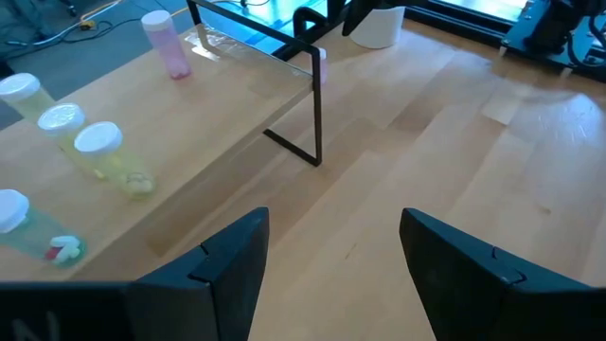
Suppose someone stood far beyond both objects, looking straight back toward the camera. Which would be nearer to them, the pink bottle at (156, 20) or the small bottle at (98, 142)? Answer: the pink bottle
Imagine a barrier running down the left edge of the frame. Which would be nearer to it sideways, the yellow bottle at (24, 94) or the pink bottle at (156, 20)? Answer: the yellow bottle
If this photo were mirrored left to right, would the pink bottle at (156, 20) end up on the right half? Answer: yes
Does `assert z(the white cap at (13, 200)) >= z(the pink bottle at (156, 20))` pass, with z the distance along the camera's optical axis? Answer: no
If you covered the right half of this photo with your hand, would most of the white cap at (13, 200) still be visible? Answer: yes
